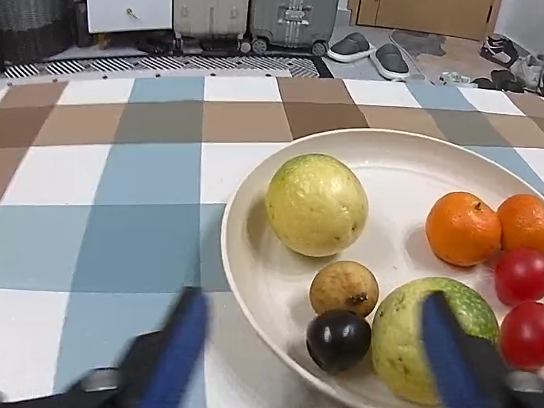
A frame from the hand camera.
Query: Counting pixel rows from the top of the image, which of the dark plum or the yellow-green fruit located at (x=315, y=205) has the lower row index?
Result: The yellow-green fruit
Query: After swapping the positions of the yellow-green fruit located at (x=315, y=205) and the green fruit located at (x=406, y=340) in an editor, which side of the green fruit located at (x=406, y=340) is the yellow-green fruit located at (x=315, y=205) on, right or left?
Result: Right
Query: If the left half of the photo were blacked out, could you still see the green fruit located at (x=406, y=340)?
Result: Yes
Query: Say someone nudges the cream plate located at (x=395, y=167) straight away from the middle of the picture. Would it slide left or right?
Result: Right
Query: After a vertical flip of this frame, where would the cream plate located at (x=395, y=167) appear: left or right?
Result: Right
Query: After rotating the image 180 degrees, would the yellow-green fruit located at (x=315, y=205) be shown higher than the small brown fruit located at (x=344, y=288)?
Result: No
